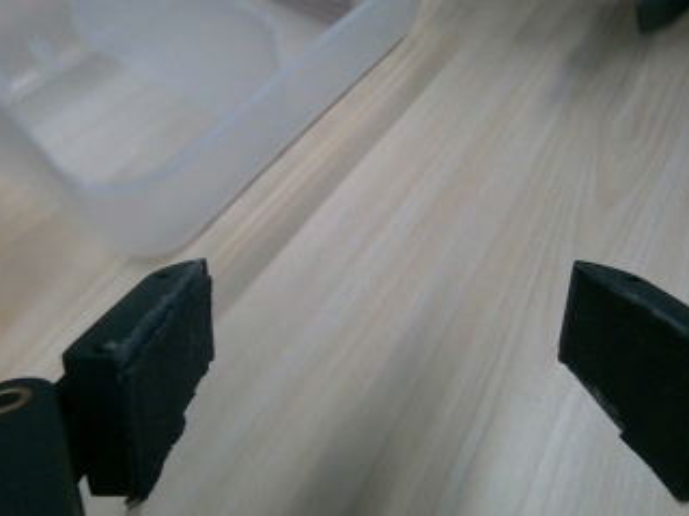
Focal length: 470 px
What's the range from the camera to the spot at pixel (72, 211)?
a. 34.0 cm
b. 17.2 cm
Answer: b
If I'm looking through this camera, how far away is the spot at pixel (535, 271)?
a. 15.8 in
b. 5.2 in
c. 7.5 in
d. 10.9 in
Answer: c
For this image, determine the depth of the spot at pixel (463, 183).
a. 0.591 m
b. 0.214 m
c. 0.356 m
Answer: b
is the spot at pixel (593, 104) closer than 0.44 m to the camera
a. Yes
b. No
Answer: a
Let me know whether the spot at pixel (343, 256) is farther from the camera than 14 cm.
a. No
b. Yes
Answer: b
